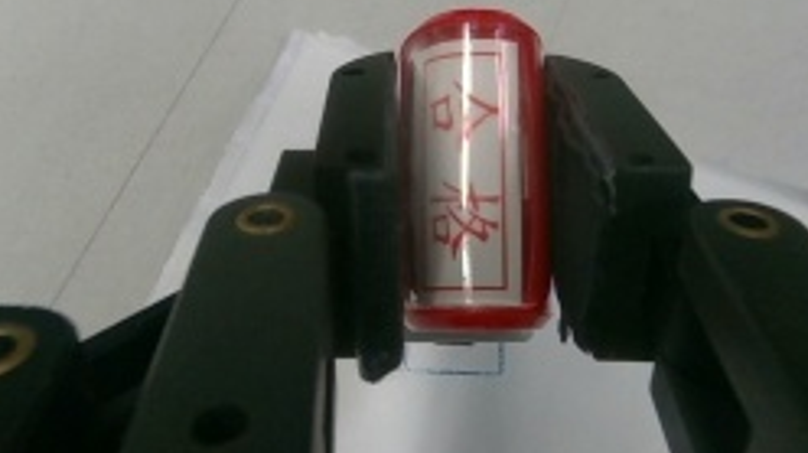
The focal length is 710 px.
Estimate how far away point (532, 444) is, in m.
0.17
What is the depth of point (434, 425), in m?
0.17
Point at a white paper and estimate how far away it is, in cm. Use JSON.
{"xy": [503, 435], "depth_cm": 16.9}
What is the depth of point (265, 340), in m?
0.06
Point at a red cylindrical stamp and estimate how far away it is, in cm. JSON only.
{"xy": [474, 193], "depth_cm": 10.1}
